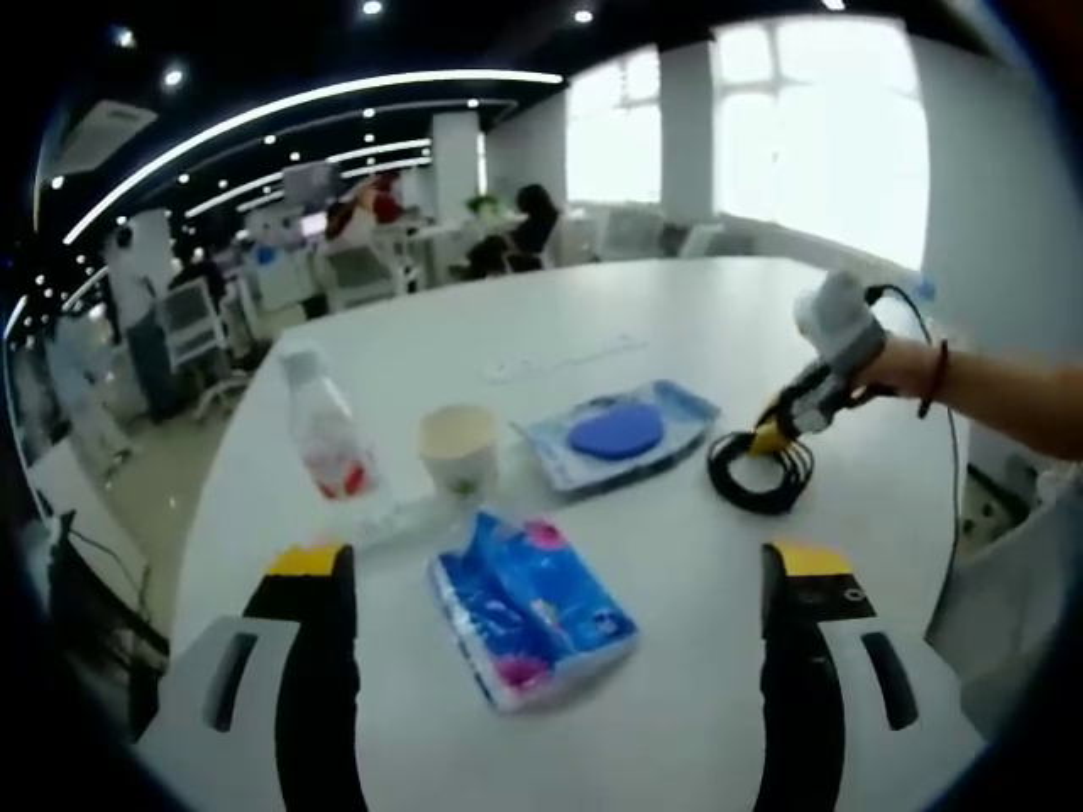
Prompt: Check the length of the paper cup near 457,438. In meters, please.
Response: About 0.081m, I think.

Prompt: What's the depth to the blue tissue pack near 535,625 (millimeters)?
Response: It's about 185mm away.

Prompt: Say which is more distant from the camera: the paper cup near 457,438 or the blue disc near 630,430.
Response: The blue disc is further away.

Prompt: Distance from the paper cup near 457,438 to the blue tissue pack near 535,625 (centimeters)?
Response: approx 15.0cm

